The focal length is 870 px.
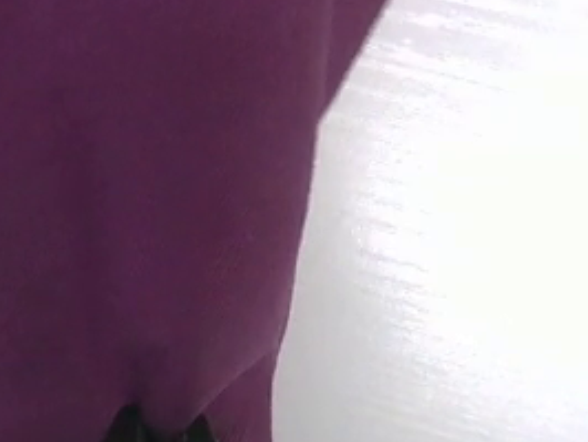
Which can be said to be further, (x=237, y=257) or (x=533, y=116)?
(x=533, y=116)

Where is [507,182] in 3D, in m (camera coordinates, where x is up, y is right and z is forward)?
(0.007, 0.043, 0.186)

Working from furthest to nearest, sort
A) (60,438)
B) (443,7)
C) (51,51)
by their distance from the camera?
(443,7)
(60,438)
(51,51)

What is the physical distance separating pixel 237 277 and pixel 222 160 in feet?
0.07

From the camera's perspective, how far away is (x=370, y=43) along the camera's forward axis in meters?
0.18

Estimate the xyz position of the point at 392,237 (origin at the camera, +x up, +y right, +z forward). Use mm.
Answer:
(-4, 20, 189)

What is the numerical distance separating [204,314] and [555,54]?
0.09m

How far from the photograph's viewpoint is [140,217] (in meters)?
0.14

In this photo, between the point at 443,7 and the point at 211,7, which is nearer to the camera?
the point at 211,7

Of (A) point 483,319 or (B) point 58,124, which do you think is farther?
(A) point 483,319

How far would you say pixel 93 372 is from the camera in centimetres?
15.1

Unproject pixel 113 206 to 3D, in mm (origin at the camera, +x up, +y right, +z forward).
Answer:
(2, -30, 142)

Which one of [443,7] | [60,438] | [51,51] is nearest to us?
[51,51]

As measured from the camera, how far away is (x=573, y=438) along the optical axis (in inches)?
7.89

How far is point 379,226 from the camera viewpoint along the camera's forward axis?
0.617ft

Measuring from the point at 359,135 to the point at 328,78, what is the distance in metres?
0.02

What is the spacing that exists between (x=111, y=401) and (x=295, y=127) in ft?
0.19

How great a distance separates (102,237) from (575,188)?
9.9 cm

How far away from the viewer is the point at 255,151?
146 mm

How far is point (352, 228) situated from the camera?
0.19m

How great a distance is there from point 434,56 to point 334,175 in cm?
3.0

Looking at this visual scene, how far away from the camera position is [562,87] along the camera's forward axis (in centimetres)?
18.1

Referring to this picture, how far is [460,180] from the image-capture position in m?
0.19
